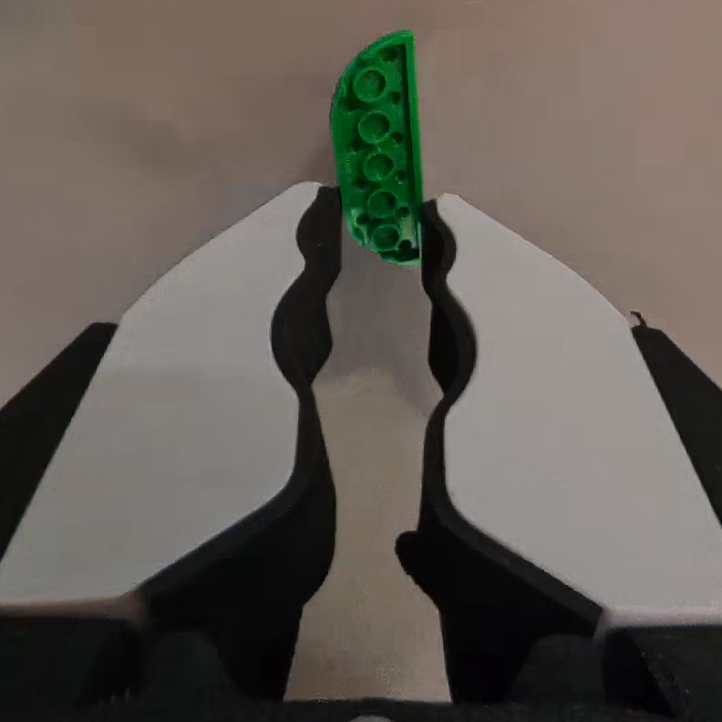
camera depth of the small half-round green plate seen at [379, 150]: 13.0 cm
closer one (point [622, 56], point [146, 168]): point [622, 56]
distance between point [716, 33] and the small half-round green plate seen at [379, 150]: 7.2 cm
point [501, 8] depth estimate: 14.2 cm
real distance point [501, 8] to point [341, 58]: 3.6 cm
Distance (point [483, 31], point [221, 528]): 11.8 cm
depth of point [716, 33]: 13.5 cm
